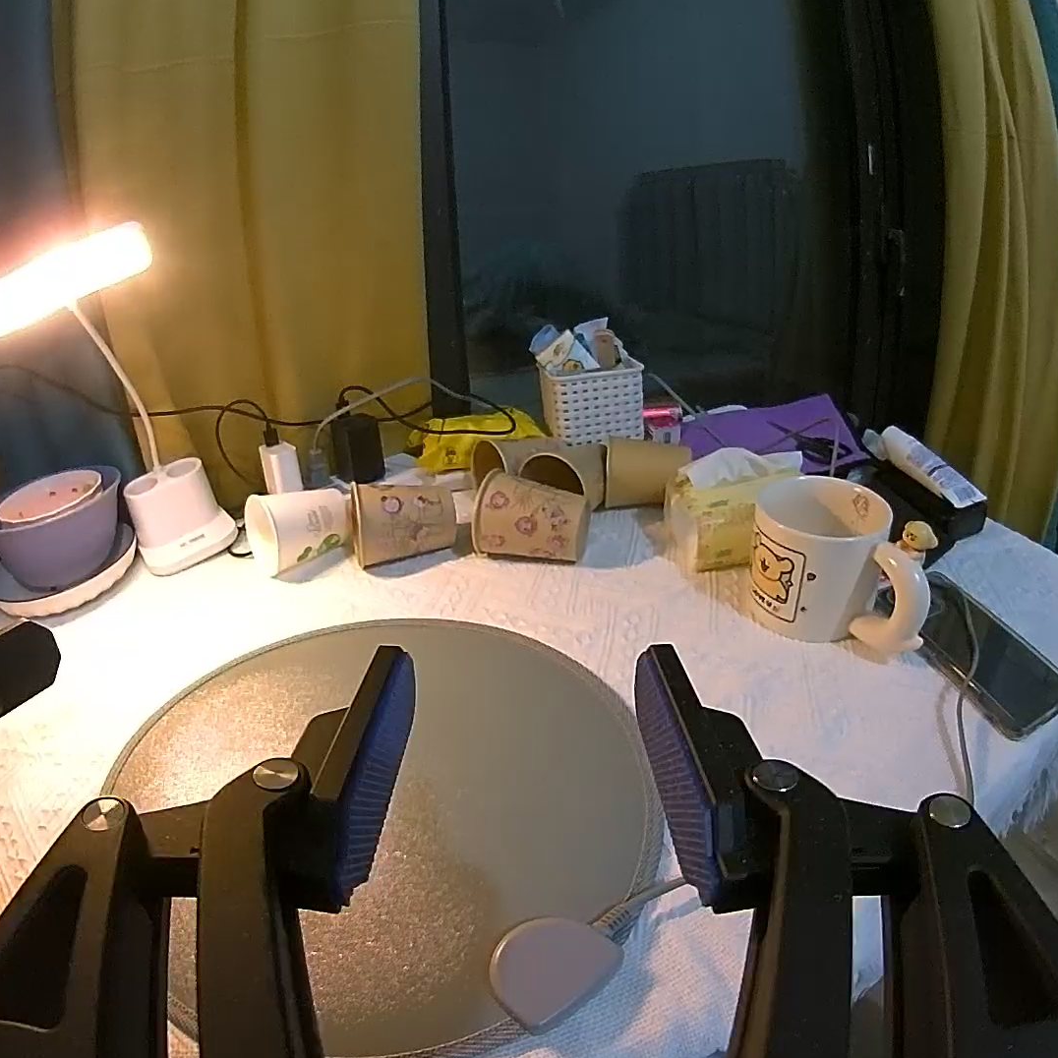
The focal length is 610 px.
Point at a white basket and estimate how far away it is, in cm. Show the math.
Position in the image: (583, 405)
Opposite edges: (543, 406), (642, 396)
Size in the image = √((642 − 543)² + (406 − 396)²) = 100 px
Real size ≈ 10.4 cm
Depth = focal length × real size ÷ size in the image = 610 × 10.4 ÷ 100 = 63.4 cm
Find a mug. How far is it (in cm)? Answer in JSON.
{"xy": [818, 547], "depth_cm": 33.7}
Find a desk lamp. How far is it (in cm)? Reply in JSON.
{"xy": [179, 520], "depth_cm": 53.9}
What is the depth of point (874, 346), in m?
0.97
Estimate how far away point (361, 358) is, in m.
0.60
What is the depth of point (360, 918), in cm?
21.3
